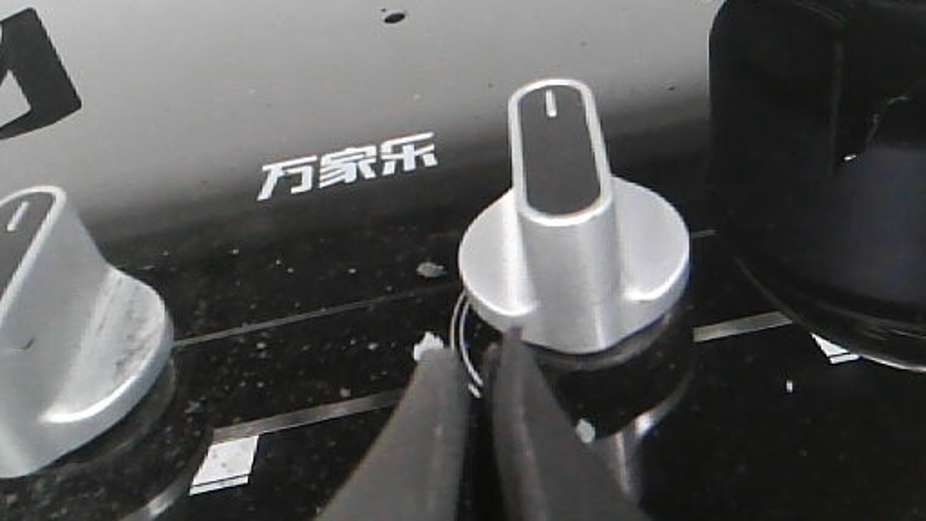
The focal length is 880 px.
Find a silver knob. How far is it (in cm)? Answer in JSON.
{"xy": [568, 239], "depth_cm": 13.7}
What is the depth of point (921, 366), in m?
0.15
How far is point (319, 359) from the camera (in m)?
0.17
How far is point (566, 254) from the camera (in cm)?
13.8
